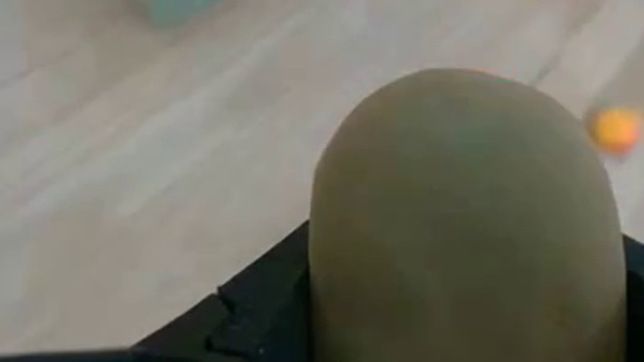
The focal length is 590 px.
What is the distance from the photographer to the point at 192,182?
0.265 meters

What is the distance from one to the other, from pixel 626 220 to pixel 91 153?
0.363 m

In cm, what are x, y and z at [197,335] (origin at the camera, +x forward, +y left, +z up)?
(6.8, 1.3, -1.7)

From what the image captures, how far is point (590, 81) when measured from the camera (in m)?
0.398

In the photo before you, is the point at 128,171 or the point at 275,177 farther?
the point at 275,177

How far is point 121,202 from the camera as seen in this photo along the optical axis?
9.89 inches

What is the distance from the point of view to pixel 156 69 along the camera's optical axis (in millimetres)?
257

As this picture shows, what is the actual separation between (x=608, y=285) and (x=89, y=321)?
0.709 feet

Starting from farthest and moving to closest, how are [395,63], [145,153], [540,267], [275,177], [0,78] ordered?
[395,63] → [275,177] → [145,153] → [0,78] → [540,267]

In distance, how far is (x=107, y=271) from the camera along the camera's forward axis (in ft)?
0.816

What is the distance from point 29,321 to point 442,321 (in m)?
0.204

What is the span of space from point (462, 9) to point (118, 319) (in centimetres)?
24.6

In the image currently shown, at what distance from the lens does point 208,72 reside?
0.877 ft

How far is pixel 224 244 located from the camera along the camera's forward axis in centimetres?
27.1

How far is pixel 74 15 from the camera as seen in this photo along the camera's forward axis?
0.795 feet

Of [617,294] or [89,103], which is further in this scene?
[89,103]

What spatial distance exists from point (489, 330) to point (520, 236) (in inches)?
0.51

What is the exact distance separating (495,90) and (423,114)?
0.48 inches

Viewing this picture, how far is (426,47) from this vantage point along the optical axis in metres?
0.326

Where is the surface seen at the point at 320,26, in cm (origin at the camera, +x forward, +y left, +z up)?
(29.4, 0.0, 7.9)

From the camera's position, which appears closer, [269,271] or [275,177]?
[269,271]

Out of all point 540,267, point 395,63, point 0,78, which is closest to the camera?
point 540,267

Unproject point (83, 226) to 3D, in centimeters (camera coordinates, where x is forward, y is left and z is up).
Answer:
(24.5, 9.2, -1.7)
